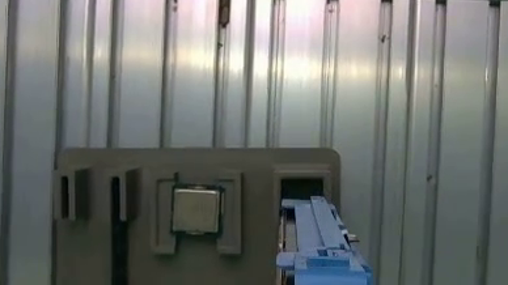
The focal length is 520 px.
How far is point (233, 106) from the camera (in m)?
0.385
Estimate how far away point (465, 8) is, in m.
0.382
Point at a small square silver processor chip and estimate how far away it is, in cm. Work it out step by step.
Position in the image: (198, 208)
Edge pixels: (174, 209), (221, 211)
Size in pixels = √((221 − 174)² + (211 − 209)²) = 47 px
Real size ≈ 3.3 cm
Distance = focal length × real size / size in pixels = 520 × 3.3 / 47 = 36.5 cm
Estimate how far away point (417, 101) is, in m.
0.383
